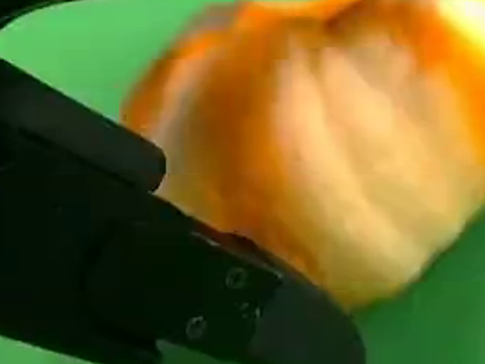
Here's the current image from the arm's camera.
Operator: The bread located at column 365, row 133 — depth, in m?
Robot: 0.131 m.
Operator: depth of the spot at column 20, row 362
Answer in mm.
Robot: 177 mm.
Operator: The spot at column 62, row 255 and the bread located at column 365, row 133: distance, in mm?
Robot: 63 mm.
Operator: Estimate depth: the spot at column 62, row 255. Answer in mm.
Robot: 90 mm.
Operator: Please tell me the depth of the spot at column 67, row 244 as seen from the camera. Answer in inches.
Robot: 3.6 in.
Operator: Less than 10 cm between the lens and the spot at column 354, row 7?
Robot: No.
